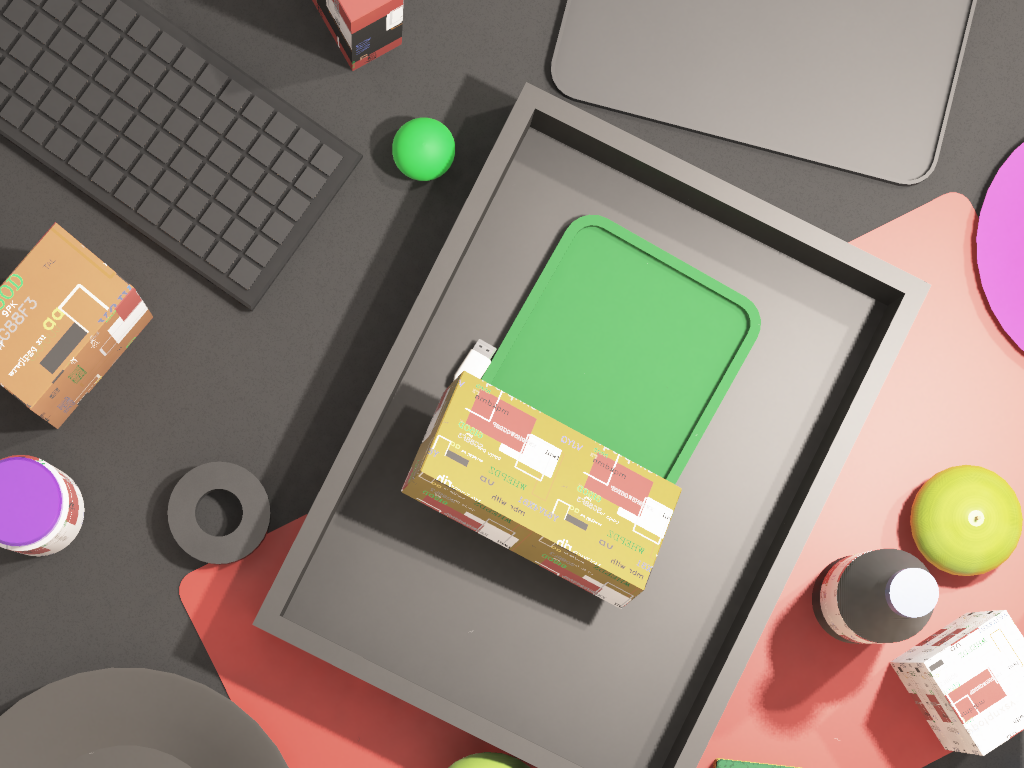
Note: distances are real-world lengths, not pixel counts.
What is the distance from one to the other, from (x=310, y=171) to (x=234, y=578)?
28.0 cm

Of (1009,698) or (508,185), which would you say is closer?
(1009,698)

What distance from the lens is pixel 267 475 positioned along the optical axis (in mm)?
2108

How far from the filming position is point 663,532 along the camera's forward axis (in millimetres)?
2052

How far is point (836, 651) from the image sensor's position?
6.932 ft

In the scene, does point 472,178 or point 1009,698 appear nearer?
point 1009,698

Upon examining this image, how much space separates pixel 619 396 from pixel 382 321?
0.169 m

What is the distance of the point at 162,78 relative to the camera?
2.114 meters

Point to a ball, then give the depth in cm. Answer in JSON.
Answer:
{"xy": [423, 149], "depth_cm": 208.9}

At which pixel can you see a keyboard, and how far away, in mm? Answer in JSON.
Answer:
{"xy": [167, 136], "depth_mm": 2108}

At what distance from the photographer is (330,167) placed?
211.1cm

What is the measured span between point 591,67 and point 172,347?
34.5 centimetres

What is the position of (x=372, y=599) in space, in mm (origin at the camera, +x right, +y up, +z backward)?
(-94, -145, -2099)

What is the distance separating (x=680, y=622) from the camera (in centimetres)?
210.7

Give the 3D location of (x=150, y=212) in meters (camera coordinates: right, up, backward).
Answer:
(-0.244, 0.116, -2.103)

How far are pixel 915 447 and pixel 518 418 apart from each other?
28.5 cm

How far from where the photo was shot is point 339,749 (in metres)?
2.092

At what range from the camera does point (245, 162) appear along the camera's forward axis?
83.01 inches
